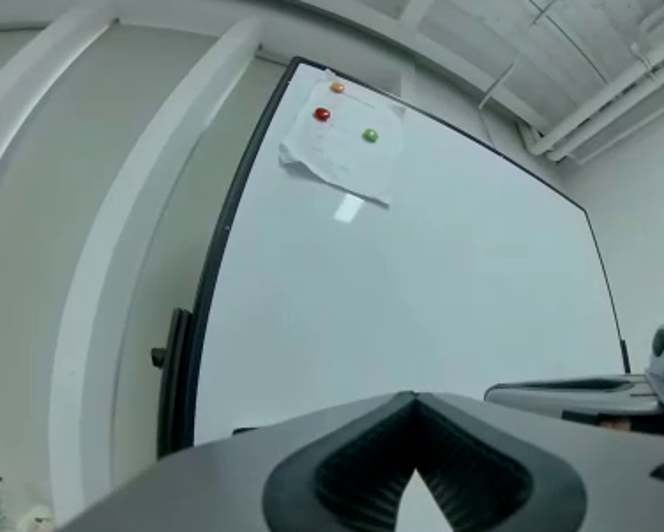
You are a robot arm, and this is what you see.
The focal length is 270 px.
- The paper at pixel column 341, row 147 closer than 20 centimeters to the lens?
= no
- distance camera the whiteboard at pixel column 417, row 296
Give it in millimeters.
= 411
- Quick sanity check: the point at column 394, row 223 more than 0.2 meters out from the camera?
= yes
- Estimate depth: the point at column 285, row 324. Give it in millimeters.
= 347
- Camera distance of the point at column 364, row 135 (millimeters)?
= 507
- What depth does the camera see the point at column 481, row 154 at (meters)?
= 0.629
